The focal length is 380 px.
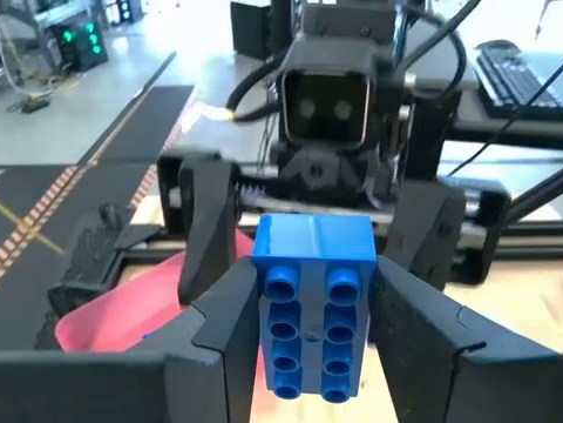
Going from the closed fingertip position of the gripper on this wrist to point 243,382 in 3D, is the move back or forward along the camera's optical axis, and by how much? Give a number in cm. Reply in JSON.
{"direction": "back", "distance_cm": 3.3}

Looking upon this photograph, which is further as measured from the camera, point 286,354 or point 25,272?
point 25,272

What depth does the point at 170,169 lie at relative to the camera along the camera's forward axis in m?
0.21

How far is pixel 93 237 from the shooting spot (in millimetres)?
1007

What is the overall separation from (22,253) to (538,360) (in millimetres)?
2209

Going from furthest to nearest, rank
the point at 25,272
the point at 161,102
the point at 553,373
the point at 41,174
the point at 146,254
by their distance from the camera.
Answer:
the point at 161,102
the point at 41,174
the point at 25,272
the point at 146,254
the point at 553,373

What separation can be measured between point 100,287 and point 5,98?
3.92 m

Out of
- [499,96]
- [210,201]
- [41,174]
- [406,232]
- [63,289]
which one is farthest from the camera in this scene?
[41,174]

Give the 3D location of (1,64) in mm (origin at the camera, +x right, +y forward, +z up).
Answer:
(-2794, 3746, 1470)

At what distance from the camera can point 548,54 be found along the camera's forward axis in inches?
40.89

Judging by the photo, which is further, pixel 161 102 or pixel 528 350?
pixel 161 102

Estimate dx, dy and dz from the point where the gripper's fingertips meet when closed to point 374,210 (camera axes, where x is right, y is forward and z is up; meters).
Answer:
(0.038, 0.086, 0.020)

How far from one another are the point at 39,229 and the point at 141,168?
27.73 inches

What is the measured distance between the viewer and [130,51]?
4.57 meters

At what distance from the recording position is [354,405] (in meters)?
0.40

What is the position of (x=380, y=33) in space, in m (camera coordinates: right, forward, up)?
(0.056, 0.217, 0.101)

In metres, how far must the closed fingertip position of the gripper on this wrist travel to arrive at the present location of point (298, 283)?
0.02

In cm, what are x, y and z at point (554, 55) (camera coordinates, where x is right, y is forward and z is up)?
(73.9, 102.9, 42.1)

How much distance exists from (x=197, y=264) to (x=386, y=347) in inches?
3.25

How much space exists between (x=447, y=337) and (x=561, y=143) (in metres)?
0.89

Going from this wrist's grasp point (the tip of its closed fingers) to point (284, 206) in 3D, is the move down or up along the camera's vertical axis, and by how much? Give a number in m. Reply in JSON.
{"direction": "up", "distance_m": 0.023}

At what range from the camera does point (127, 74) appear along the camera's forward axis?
3902 mm

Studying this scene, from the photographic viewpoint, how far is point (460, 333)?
64 mm

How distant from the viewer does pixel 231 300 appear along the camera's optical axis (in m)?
0.08

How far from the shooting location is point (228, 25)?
515.1 cm

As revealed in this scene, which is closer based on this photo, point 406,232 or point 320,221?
point 320,221
